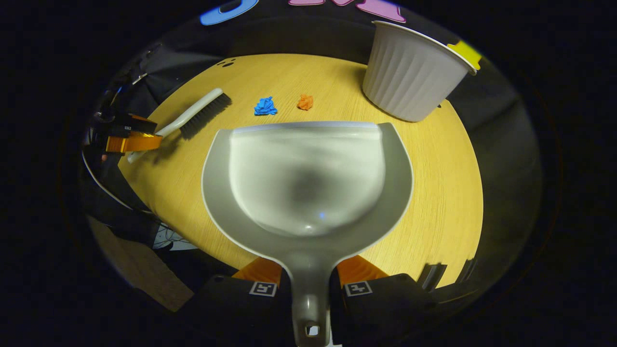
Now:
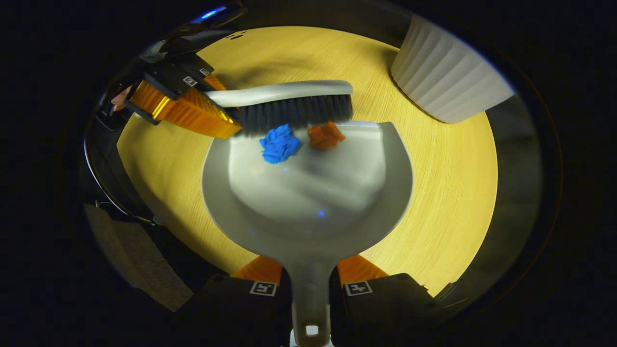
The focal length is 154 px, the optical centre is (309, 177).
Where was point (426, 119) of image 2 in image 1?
[396, 122]
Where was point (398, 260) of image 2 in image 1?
[403, 234]
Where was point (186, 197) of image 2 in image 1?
[198, 201]
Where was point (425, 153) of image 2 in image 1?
hidden
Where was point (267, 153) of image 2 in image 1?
hidden
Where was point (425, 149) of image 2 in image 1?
hidden
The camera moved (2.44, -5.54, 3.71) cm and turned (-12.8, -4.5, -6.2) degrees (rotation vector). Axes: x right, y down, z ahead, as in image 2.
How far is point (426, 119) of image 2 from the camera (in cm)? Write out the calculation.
Match in image 1: (396, 122)
Lens distortion: too large to triangulate
Depth by eye ≈ 18.1 cm
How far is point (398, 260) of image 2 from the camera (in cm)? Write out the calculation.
Match in image 1: (403, 234)
Lens distortion: too large to triangulate
Depth by eye ≈ 15.1 cm
